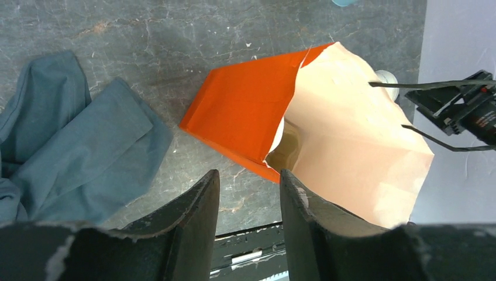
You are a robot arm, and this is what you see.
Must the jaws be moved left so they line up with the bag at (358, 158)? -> No.
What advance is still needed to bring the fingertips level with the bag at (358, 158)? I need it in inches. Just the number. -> 5.2
